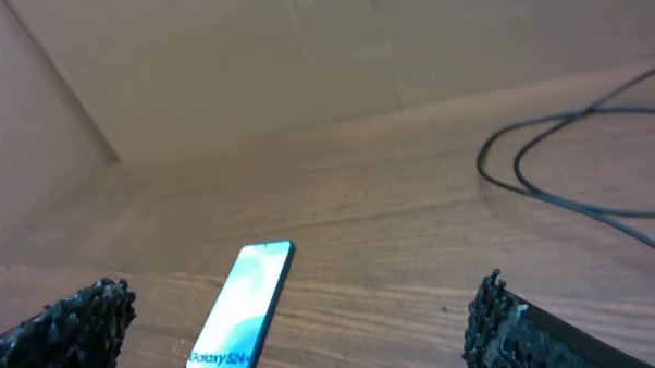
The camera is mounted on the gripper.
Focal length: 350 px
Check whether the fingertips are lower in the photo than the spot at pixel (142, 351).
No.

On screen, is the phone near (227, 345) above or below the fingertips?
The phone near (227, 345) appears below the fingertips in the 2D image.

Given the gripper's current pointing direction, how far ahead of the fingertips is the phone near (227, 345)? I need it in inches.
It's 6.4 in.

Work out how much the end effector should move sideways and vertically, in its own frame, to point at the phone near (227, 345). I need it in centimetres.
Shift 7.3 cm left and 21.9 cm down.

